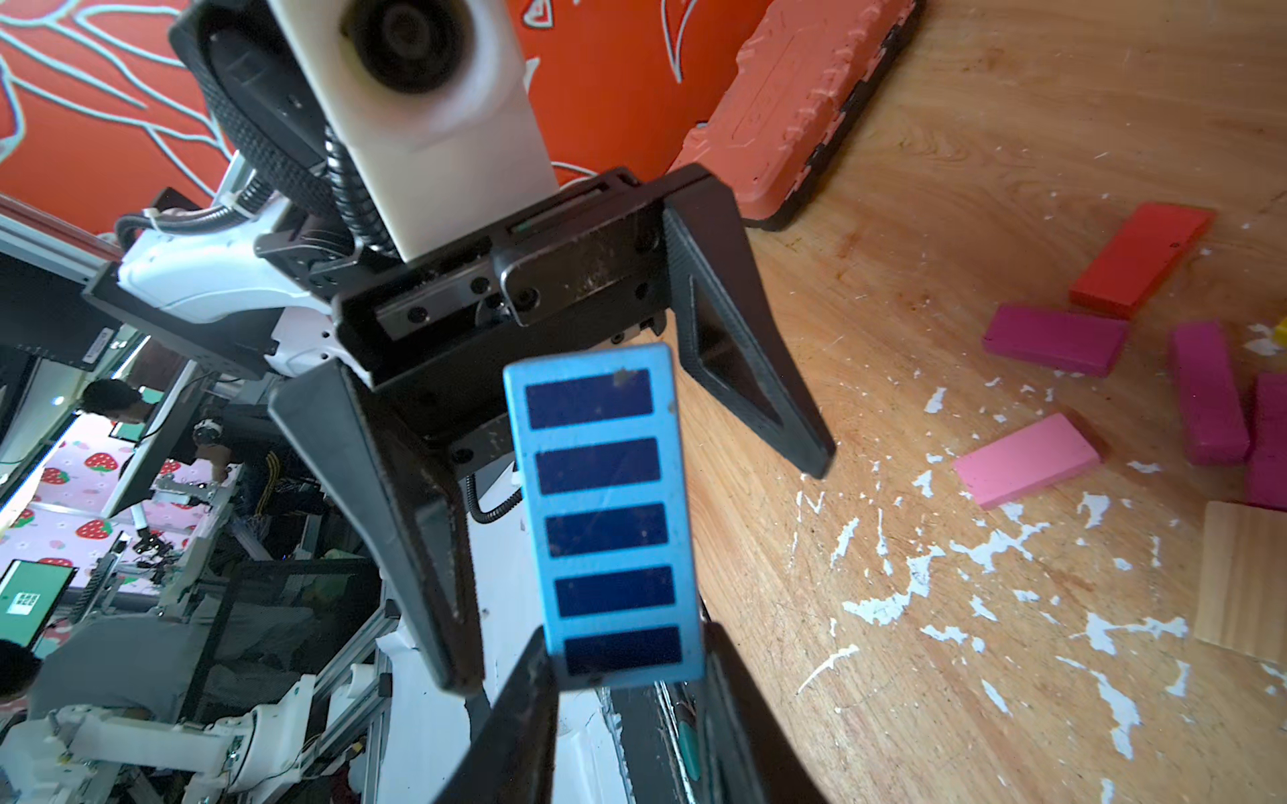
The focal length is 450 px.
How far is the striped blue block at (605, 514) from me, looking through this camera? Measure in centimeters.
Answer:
8.3 centimeters
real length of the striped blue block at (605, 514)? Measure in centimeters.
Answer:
5.9 centimeters
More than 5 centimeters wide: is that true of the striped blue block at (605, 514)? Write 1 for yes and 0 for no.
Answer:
0
